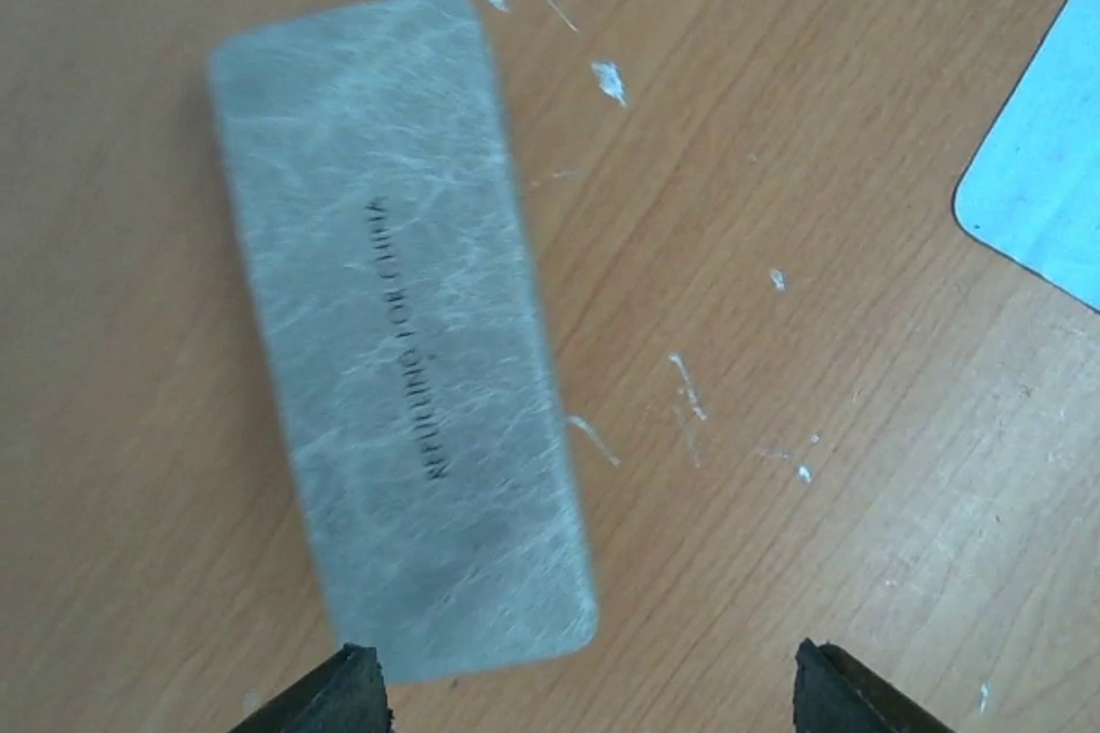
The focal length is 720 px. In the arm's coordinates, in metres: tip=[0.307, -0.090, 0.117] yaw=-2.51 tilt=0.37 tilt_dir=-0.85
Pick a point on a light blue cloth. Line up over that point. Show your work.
Light blue cloth: pixel (1066, 185)
Going straight down, the gripper lands at: (601, 528)
Gap right in the picture ≈ 0.126 m
Gap up in the picture ≈ 0.093 m
Picture right, in the arm's axes = (cos(yaw), sin(yaw)) = (cos(-2.51), sin(-2.51)) = (-0.807, -0.590)
Picture up, in the arm's axes = (-sin(yaw), cos(yaw)) = (0.590, -0.807)
Move = gap right × picture right + gap up × picture up = 0.126 × (-0.807, -0.590) + 0.093 × (0.590, -0.807) = (-0.047, -0.149) m
Target = tip + move = (0.307, -0.090) + (-0.047, -0.149) = (0.260, -0.239) m
Distance to move = √((-0.047)² + (-0.149)²) = 0.156 m
Already lined up (within 0.02 m)? 0.156 ≥ 0.02, so no
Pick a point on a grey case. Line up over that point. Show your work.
Grey case: pixel (359, 116)
Going straight down, the gripper lands at: (601, 528)
Gap right in the picture ≈ -0.054 m
Gap up in the picture ≈ 0.102 m
Picture right, in the arm's axes = (cos(yaw), sin(yaw)) = (cos(-2.51), sin(-2.51)) = (-0.807, -0.590)
Picture up, in the arm's axes = (-sin(yaw), cos(yaw)) = (0.590, -0.807)
Move = gap right × picture right + gap up × picture up = -0.054 × (-0.807, -0.590) + 0.102 × (0.590, -0.807) = (0.104, -0.050) m
Target = tip + move = (0.307, -0.090) + (0.104, -0.050) = (0.411, -0.140) m
Distance to move = √(0.104² + (-0.050)²) = 0.115 m
Already lined up (within 0.02 m)? 0.115 ≥ 0.02, so no
